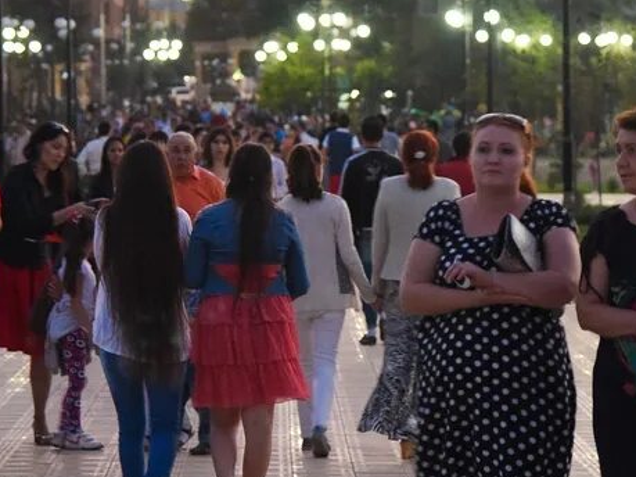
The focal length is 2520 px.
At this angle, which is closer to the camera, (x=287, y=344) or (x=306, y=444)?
(x=287, y=344)

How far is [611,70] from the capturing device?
57.5 meters

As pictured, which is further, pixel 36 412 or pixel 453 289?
pixel 36 412

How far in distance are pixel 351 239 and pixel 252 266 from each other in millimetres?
2761

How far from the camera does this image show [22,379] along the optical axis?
670 inches

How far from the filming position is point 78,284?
1284 cm

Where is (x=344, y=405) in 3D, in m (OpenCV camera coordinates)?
(0.16, 1.02, 15.42)

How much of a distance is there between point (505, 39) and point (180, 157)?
54529 mm

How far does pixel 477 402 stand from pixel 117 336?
322 cm

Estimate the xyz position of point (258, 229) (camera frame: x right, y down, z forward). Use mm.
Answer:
(-247, -37, 10468)

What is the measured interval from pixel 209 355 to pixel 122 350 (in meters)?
0.37

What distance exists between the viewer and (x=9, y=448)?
13243 mm

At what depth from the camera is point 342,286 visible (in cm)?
1348

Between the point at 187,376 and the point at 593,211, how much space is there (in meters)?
27.7

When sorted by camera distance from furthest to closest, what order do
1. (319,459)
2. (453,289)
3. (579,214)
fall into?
1. (579,214)
2. (319,459)
3. (453,289)

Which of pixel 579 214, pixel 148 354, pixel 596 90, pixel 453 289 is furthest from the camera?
pixel 596 90

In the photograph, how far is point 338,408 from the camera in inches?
601

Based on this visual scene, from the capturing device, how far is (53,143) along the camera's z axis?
43.9 ft

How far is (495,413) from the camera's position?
24.9ft

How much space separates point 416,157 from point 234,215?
3.38 meters

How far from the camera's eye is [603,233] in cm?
743

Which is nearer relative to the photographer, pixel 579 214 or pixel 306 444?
pixel 306 444

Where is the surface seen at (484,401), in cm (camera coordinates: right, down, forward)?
(50, 49, 761)
